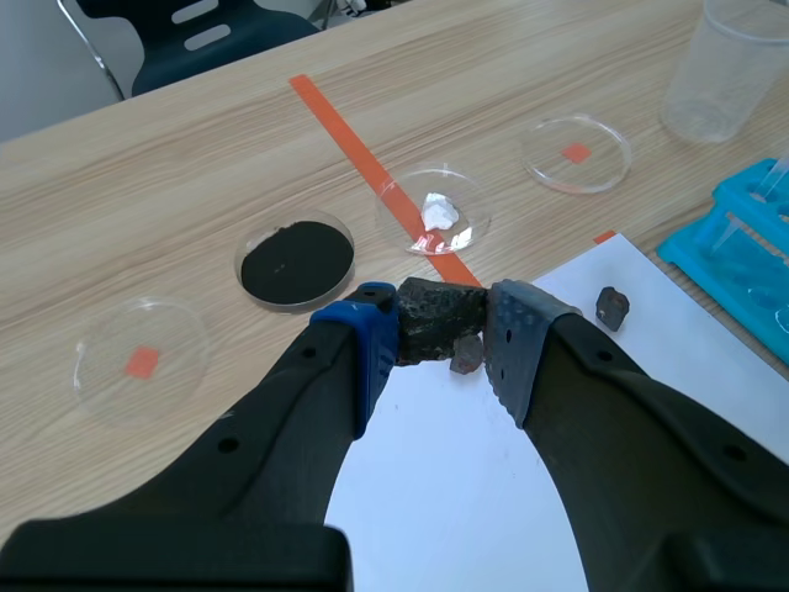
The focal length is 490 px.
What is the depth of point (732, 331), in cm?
32.7
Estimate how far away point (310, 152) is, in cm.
43.4
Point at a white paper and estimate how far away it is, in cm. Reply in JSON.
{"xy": [492, 469], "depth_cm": 28.4}
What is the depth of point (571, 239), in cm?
37.3
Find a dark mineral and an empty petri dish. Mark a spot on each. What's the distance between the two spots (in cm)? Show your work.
Dark mineral: pixel (433, 321), depth ≈ 14.5 cm
Empty petri dish: pixel (138, 358), depth ≈ 33.0 cm
Offset across the image ≈ 19.1 cm
Depth offset = 33.0 - 14.5 = 18.5 cm
Distance = sqrt(offset across the image^2 + depth offset^2) = sqrt(19.1^2 + 18.5^2) = 26.6 cm
